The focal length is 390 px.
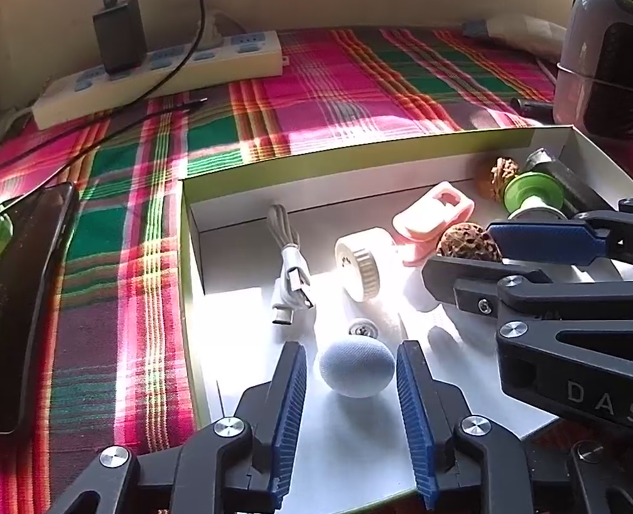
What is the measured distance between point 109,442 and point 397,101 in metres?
0.295

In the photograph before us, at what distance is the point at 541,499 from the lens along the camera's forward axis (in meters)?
0.058

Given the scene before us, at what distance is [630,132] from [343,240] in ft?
0.904

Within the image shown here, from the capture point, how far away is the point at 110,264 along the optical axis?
182 mm

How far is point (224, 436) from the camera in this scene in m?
0.076

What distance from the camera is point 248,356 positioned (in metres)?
0.147

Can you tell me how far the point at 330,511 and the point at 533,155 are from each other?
205mm

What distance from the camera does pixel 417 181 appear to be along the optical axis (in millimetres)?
204

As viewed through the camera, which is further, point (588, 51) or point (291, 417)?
point (588, 51)

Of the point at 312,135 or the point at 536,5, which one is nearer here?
the point at 312,135

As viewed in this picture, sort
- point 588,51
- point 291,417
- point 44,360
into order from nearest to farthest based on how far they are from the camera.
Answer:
1. point 291,417
2. point 44,360
3. point 588,51

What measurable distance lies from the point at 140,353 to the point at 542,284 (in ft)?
0.505

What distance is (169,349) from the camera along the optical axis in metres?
0.153

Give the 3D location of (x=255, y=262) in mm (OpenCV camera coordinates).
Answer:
(-28, 3, 177)

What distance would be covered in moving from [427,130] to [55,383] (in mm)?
273

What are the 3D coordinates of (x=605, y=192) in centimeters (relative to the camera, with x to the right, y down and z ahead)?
(17.9, -4.1, 19.0)

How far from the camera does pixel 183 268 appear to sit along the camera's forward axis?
5.44 inches

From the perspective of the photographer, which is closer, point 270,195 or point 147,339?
point 147,339

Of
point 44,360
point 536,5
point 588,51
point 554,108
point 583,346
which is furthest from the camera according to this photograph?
point 536,5

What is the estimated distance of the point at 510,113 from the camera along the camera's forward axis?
0.928 ft

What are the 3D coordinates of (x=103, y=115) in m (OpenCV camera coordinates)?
(-0.198, -0.127, 0.300)

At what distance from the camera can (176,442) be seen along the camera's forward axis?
125 mm

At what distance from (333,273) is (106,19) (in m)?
0.310
